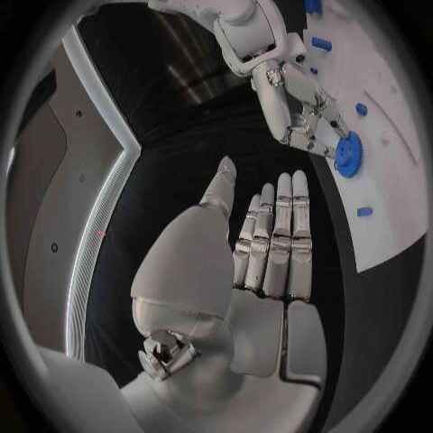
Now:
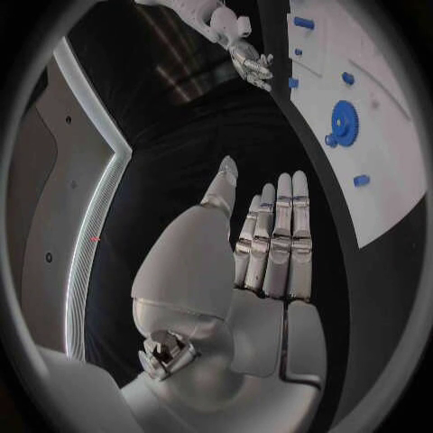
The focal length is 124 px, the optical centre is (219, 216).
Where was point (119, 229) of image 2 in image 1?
[125, 225]
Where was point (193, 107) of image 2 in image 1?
[203, 110]
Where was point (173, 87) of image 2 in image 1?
[184, 89]
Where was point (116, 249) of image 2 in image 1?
[122, 244]
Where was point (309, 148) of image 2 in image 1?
[316, 165]
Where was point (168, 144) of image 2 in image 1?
[177, 145]
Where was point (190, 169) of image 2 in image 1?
[198, 171]
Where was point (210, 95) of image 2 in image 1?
[220, 98]
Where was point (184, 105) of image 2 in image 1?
[194, 106]
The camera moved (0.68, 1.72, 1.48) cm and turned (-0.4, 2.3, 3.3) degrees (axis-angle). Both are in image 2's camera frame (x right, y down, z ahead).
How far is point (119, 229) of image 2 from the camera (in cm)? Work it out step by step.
Match in image 1: (125, 225)
Lens distortion: too large to triangulate
Estimated depth ≈ 86.5 cm
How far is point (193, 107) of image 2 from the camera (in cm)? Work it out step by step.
Match in image 1: (203, 110)
Lens distortion: too large to triangulate
Estimated depth ≈ 109.6 cm
